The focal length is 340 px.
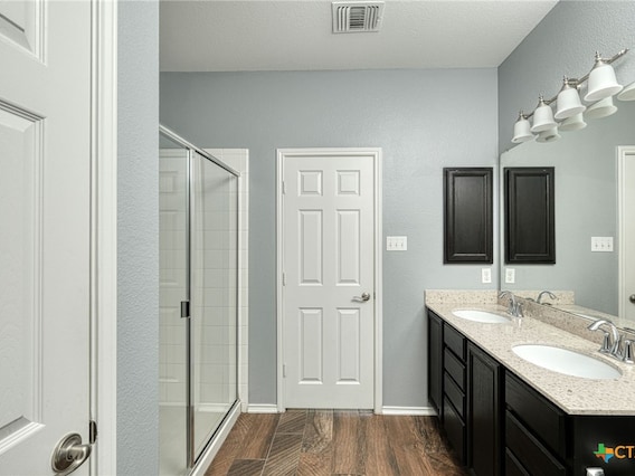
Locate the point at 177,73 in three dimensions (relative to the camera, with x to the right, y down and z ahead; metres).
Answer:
(-1.16, -1.38, 2.87)

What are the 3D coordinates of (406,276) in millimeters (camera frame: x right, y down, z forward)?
(732, 315, 2723)

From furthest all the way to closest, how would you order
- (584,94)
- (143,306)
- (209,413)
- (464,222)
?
(464,222)
(209,413)
(584,94)
(143,306)

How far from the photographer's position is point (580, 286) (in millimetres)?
1805

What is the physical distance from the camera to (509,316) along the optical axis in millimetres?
2270

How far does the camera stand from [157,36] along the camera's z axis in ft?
3.40

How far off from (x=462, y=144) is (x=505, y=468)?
2.21m

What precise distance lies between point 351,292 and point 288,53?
1.92 m

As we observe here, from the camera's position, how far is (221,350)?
8.24ft

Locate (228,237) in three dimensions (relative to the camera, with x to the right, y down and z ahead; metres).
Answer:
(-0.69, 0.00, 2.66)

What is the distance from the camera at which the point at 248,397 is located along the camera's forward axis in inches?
110

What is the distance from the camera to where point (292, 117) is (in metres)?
2.82

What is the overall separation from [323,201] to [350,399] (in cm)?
162

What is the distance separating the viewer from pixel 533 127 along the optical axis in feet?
6.65

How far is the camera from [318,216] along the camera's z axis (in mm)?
2780

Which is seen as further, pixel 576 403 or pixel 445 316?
pixel 445 316

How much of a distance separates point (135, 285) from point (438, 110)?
2.61 meters

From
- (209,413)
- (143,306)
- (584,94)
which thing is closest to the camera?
(143,306)

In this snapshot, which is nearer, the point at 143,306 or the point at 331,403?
the point at 143,306

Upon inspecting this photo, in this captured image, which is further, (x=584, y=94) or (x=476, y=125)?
(x=476, y=125)

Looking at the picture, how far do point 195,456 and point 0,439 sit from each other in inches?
65.5

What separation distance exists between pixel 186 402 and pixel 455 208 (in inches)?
90.8

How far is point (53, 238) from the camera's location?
686 mm
